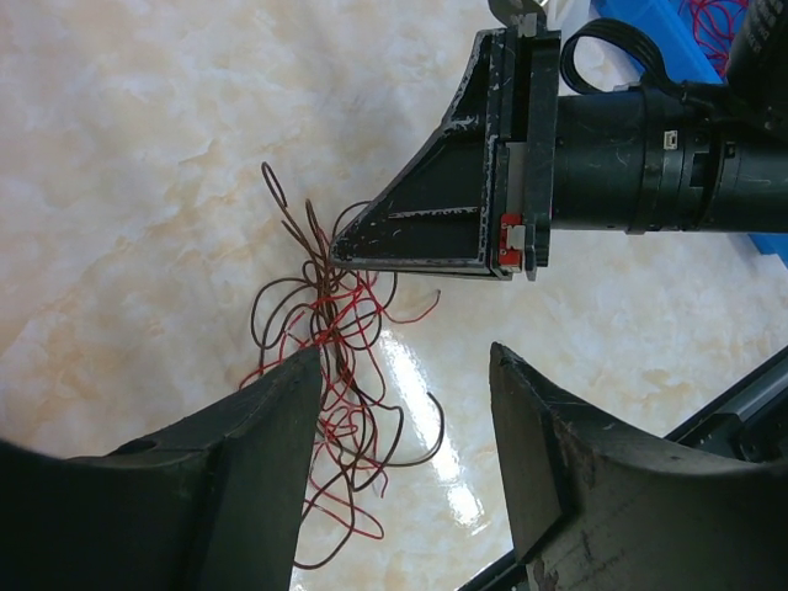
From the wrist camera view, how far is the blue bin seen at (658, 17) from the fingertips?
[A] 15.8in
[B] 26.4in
A
